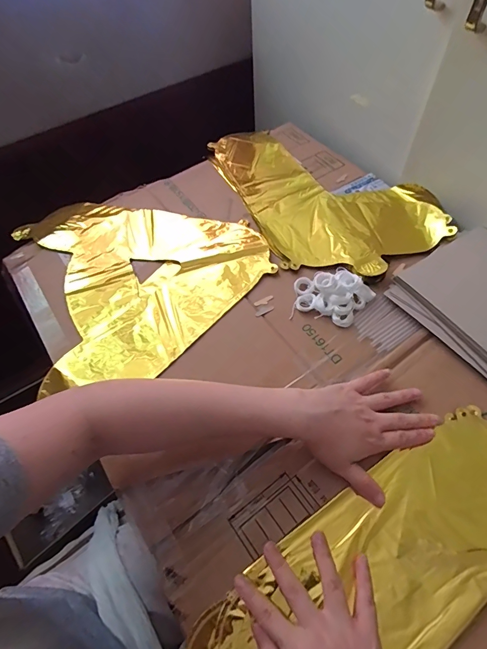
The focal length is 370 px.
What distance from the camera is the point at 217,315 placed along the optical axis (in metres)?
0.483

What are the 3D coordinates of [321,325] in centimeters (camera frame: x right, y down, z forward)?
(9.9, 0.1, 47.0)

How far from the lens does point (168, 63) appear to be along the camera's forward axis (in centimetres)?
106.7

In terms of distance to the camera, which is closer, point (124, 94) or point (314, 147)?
point (314, 147)

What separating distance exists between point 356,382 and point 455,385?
11.7cm

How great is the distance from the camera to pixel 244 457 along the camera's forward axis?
0.393 meters

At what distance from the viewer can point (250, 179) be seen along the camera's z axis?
2.095ft

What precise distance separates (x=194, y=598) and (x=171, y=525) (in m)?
0.064

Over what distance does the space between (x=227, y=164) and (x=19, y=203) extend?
429 millimetres

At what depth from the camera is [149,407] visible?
32.9cm

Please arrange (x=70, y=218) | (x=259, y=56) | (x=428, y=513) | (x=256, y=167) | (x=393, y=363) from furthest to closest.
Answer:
(x=259, y=56)
(x=256, y=167)
(x=70, y=218)
(x=393, y=363)
(x=428, y=513)

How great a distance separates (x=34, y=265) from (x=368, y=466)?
541 millimetres

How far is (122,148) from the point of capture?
2.793 feet

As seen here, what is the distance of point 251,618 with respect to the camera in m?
0.322

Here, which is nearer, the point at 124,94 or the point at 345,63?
the point at 345,63

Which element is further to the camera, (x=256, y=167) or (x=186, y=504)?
(x=256, y=167)

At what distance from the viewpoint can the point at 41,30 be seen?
0.658 m

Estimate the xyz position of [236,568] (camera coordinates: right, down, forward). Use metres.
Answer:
(-0.007, 0.228, 0.343)

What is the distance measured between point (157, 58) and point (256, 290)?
35.78 inches

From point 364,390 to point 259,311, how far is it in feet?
0.539

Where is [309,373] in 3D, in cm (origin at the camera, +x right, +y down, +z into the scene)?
(7.8, 5.8, 43.6)

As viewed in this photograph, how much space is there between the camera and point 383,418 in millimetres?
384

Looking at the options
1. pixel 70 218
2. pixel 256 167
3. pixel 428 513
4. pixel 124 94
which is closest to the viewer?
pixel 428 513
